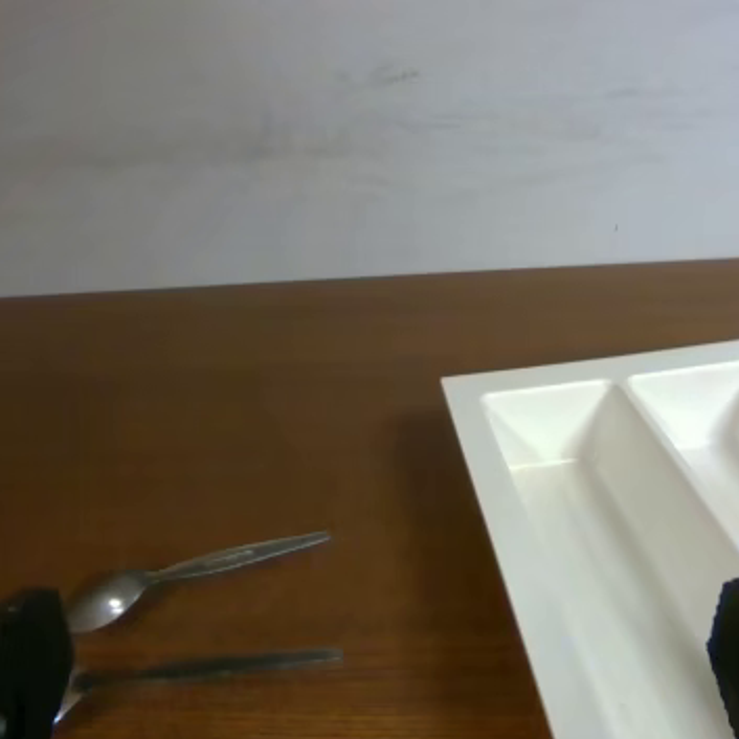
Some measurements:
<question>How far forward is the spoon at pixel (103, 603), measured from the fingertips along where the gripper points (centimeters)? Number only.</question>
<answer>16.2</answer>
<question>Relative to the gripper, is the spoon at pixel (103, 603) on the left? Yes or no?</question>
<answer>yes</answer>
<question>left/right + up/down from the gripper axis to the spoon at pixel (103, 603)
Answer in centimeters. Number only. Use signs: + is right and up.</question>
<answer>[-13.4, -15.7]</answer>
